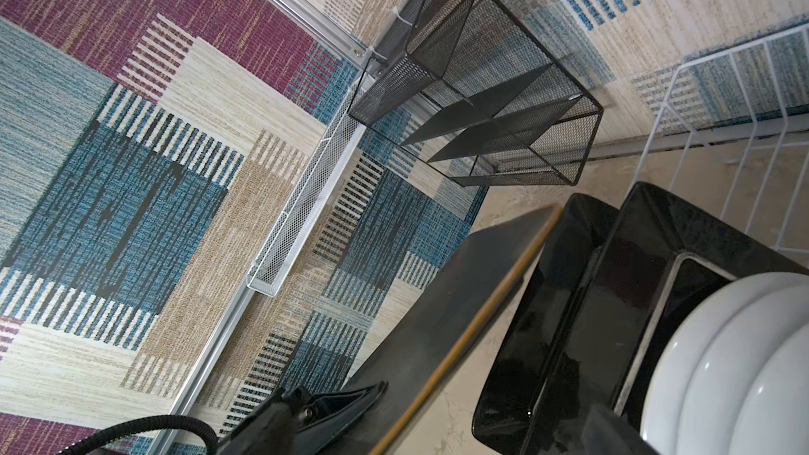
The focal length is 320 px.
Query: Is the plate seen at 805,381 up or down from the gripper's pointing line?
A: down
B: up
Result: A
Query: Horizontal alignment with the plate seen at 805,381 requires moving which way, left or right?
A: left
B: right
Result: B
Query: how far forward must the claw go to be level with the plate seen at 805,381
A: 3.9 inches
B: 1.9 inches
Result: B
